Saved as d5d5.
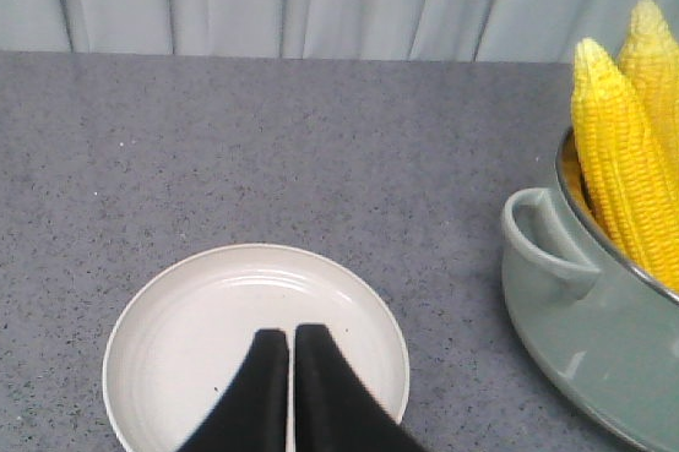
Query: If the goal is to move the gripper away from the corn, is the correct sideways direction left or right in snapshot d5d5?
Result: Left
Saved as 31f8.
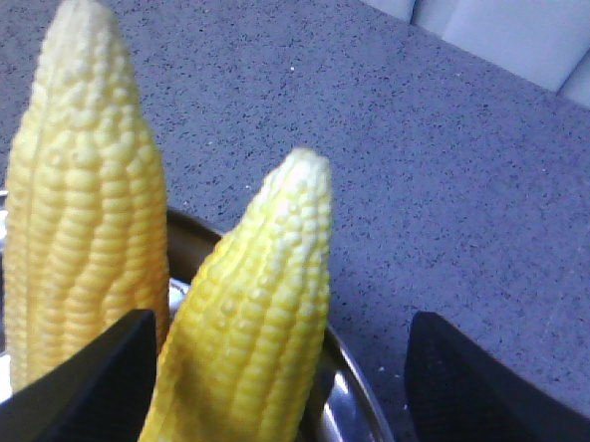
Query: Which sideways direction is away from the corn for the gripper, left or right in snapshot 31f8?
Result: Right
